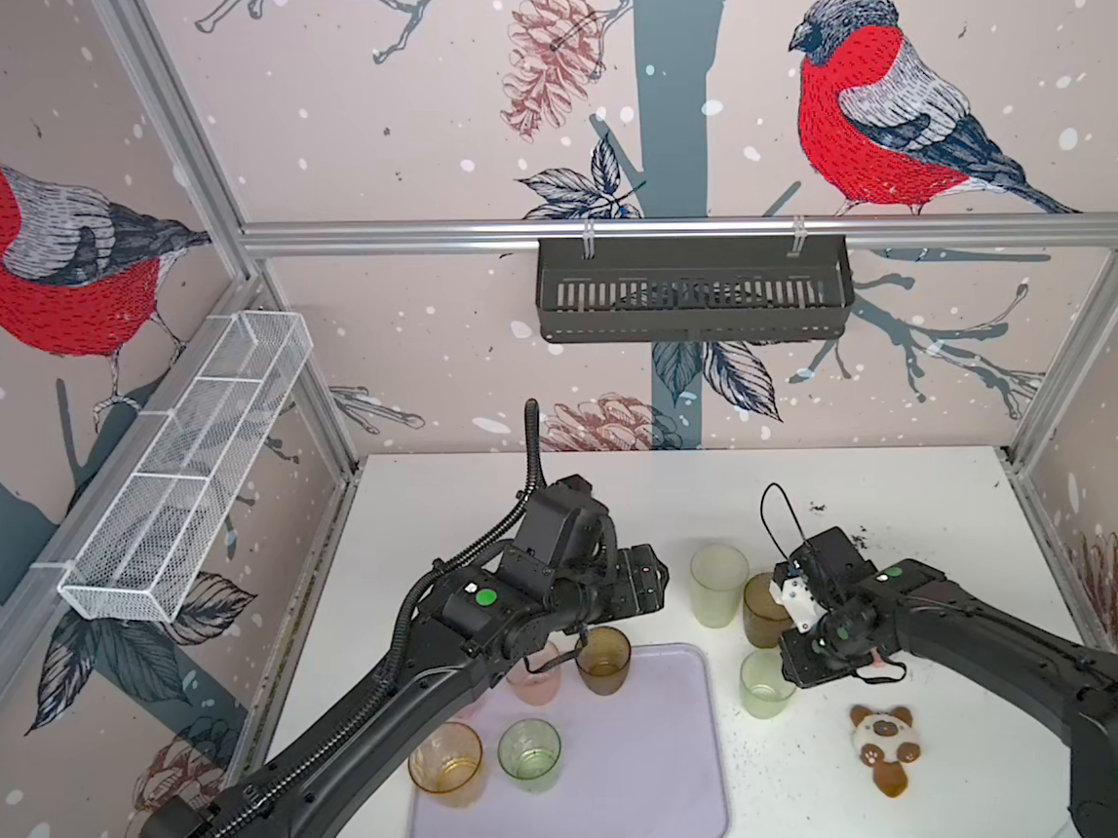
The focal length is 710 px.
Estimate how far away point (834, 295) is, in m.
0.945
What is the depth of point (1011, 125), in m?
0.863
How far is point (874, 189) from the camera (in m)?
0.934
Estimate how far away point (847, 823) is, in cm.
85.2
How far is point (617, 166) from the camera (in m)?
0.907
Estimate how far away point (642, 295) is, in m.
1.072
